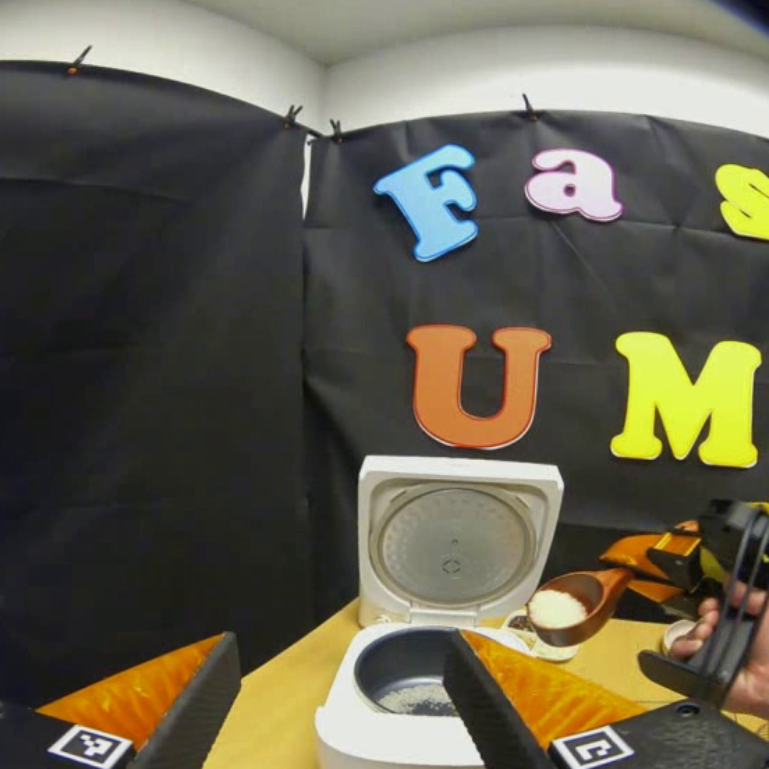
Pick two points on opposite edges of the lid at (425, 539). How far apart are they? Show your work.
True span ≈ 20.9 cm
Opposite edges: (358, 536), (549, 546)
Span in the image = √((549 - 358)² + (546 - 536)²) = 191 px
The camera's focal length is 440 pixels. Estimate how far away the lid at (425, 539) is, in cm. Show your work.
Distance from the camera = focal length · true span / span in the image = 440 · 20.9 / 191 = 48.1 cm
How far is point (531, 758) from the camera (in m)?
0.067
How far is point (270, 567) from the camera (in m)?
0.946
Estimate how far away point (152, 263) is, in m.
0.691
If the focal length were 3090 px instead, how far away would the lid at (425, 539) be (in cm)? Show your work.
Distance from the camera = focal length · true span / span in the image = 3090 · 20.9 / 191 = 338.1 cm
